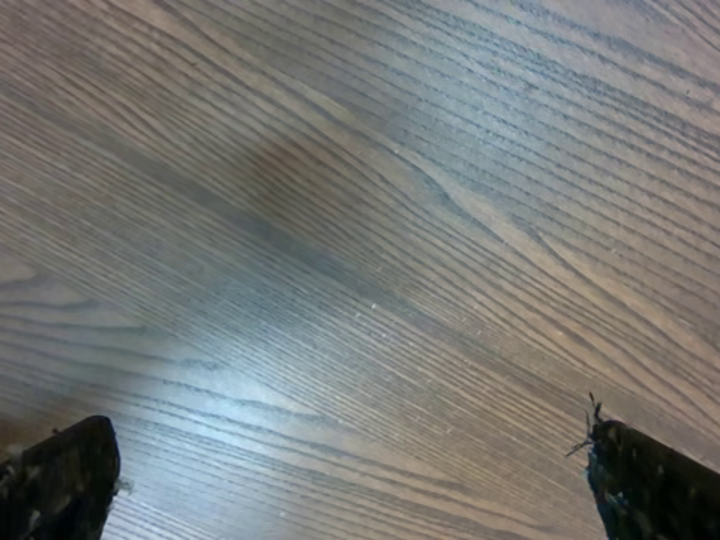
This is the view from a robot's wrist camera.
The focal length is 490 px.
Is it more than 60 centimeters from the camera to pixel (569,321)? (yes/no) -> no
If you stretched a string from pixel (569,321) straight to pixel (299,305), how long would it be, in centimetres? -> 15.9 centimeters
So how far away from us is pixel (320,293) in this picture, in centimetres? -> 28.0 centimeters
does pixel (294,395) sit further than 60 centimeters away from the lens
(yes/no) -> no
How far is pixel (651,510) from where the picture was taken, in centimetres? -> 7.6 centimeters
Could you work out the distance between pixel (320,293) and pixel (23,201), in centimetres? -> 16.9 centimeters
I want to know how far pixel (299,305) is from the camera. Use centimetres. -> 28.2 centimeters
